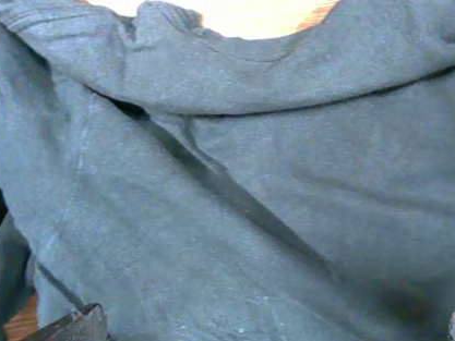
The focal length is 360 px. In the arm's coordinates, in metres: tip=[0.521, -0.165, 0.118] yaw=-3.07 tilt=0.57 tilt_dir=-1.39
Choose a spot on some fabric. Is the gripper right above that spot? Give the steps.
Fabric: pixel (284, 191)
Spot straight below the gripper: (292, 273)
Offset right in the image ≈ -0.005 m
Offset up in the image ≈ 0.051 m
Image right, in the arm's axes = (cos(yaw), sin(yaw)) = (cos(-3.07), sin(-3.07)) = (-0.997, -0.072)
Image up, in the arm's axes = (-sin(yaw), cos(yaw)) = (0.072, -0.997)
Move = offset right × image right + offset up × image up = -0.005 × (-0.997, -0.072) + 0.051 × (0.072, -0.997) = (0.009, -0.050) m
New position = tip + move = (0.521, -0.165) + (0.009, -0.050) = (0.530, -0.215) m
Length of the move = √(0.009² + (-0.050)²) = 0.051 m
Lined up (within 0.02 m)? 0.051 ≥ 0.02, so no
